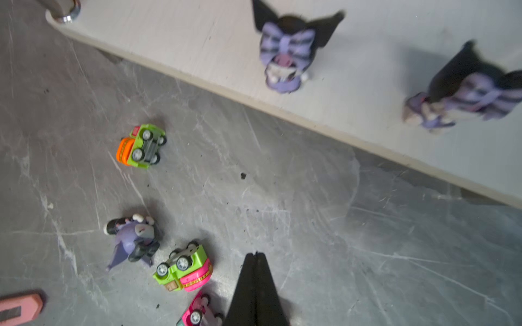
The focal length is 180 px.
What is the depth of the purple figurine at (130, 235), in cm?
16.7
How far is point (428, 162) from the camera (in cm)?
14.3
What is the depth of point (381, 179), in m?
0.205
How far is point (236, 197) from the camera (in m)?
0.212
